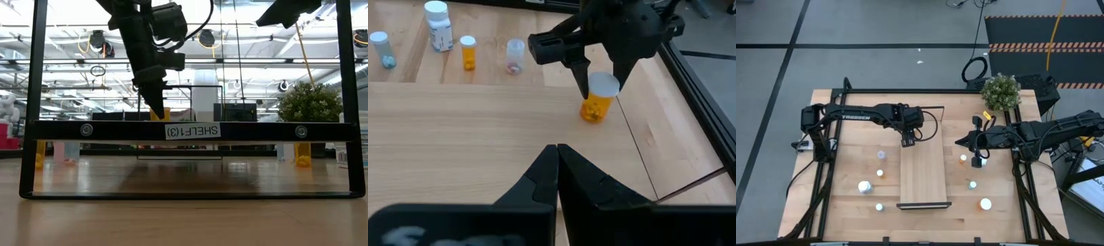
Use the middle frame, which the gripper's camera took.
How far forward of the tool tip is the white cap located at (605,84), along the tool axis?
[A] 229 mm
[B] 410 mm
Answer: A
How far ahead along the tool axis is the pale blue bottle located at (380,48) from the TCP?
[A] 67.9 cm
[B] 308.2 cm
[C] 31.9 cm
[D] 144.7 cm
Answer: C
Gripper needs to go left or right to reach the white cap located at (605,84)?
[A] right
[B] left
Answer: A
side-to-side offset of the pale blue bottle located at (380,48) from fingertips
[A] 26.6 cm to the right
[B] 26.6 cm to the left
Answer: B
